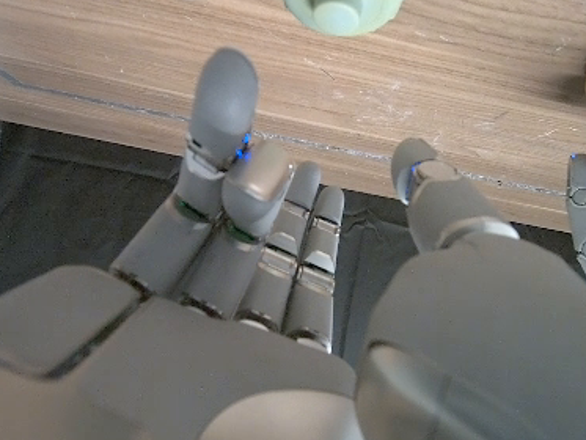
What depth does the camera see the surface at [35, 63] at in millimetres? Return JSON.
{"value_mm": 379}
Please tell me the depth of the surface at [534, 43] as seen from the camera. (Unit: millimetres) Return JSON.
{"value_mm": 220}
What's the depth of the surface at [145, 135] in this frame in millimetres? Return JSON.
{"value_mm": 592}
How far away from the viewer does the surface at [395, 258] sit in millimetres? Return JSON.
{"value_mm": 754}
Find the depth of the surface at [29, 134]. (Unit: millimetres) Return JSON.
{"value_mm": 704}
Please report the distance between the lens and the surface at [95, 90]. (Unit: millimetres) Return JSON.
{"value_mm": 428}
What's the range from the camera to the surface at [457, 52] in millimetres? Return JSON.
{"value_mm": 241}
